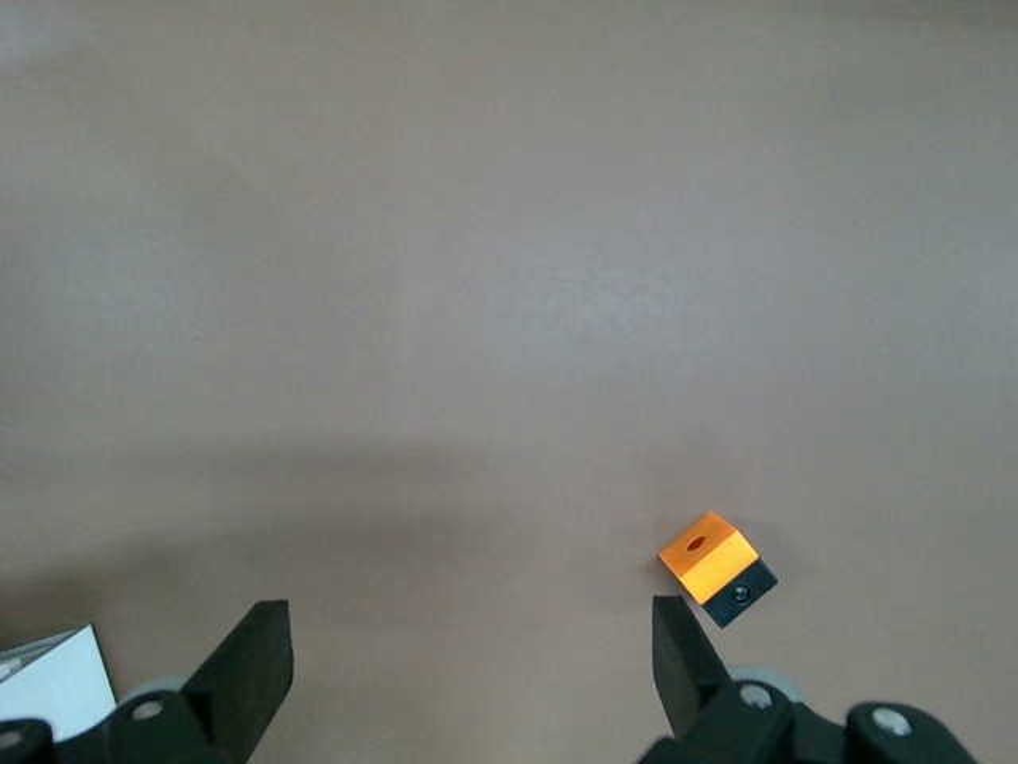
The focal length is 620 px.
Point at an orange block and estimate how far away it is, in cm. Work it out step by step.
Location: (711, 553)
Edge pixels: (680, 580), (737, 531)
Size in pixels = √((737 - 680)² + (580 - 531)²) = 75 px
True size ≈ 6.9 cm
Distance = focal length · true size / size in pixels = 620 · 6.9 / 75 = 57.0 cm
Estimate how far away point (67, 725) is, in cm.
55.7
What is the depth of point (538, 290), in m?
0.625
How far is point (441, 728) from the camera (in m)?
0.643
